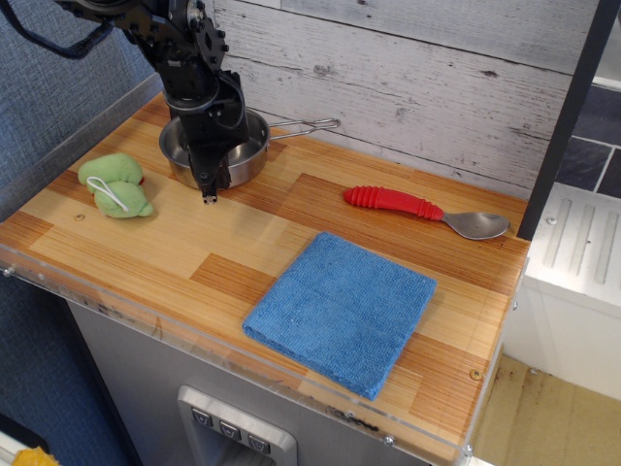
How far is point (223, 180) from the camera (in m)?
0.494
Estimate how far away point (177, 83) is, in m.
0.400
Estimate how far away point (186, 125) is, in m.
0.430
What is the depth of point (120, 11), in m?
0.286
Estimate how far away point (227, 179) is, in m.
0.480
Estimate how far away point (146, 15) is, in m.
0.310
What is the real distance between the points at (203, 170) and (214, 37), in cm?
9.6
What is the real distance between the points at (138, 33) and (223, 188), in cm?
18.0
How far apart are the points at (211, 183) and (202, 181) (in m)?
0.011
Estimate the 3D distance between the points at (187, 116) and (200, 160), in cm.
3.5
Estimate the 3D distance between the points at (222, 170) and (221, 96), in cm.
7.0
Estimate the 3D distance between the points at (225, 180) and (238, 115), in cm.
7.0
